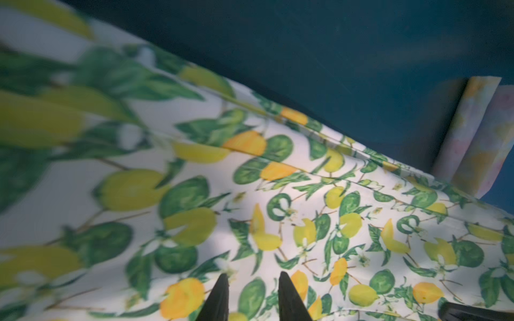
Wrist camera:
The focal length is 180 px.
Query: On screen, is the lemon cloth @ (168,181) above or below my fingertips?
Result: above
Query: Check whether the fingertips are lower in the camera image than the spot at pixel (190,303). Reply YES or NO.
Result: NO
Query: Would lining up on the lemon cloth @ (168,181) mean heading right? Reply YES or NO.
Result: NO
